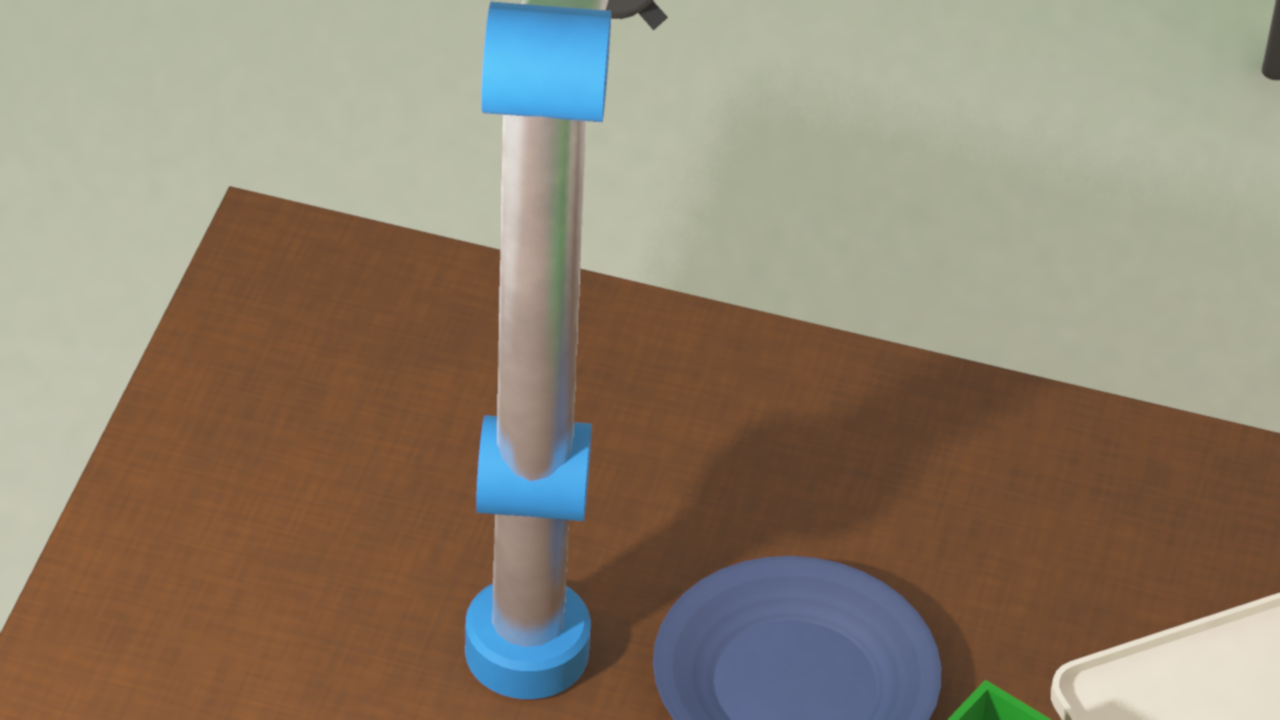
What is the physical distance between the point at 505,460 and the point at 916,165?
1.762 meters

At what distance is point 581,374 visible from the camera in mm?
2831

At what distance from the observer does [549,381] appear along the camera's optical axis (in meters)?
2.436

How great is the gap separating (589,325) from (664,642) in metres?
0.295

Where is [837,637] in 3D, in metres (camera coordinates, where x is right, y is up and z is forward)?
(0.124, -0.174, 2.679)

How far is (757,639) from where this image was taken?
8.777ft

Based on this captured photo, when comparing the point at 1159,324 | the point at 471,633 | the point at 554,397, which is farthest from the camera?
the point at 1159,324

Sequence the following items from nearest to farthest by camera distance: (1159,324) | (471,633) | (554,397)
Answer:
1. (554,397)
2. (471,633)
3. (1159,324)

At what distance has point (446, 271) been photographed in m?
2.891

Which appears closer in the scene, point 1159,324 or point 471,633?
point 471,633

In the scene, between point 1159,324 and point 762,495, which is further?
point 1159,324

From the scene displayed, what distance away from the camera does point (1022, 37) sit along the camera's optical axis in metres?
4.353

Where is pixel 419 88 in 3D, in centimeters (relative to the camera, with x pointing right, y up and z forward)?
(-22.0, 27.1, 426.1)

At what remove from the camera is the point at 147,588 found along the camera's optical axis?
2687 mm

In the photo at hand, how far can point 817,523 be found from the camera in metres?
2.750

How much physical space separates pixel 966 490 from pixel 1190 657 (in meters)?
0.192

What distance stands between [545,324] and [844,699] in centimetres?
38.5

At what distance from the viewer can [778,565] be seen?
2698 millimetres

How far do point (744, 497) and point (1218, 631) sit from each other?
31.5cm

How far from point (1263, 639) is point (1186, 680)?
0.063 meters

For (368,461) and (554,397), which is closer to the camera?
(554,397)

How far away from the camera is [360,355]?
2.834 meters

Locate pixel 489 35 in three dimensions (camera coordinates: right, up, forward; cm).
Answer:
(-7.8, 16.9, 222.5)
